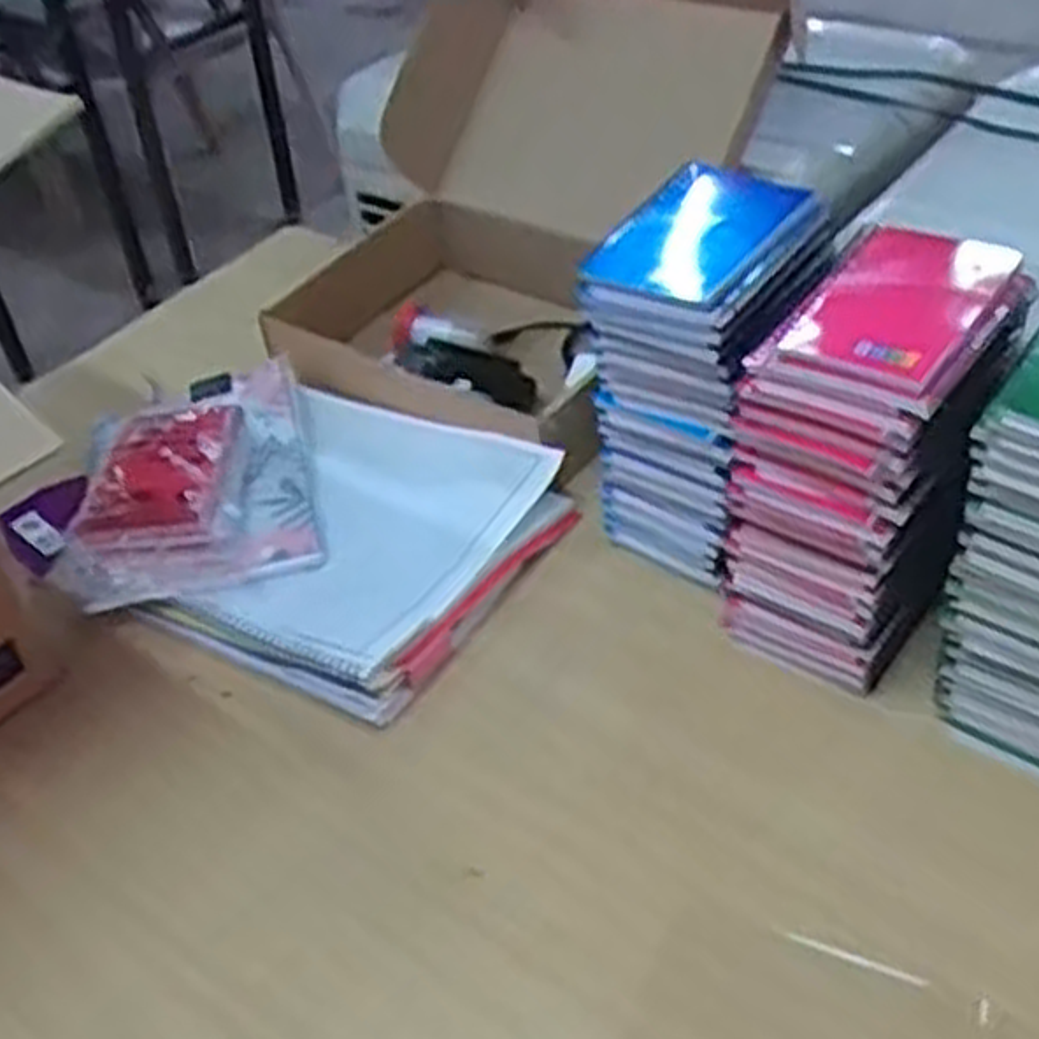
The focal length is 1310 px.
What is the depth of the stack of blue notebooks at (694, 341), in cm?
77.9
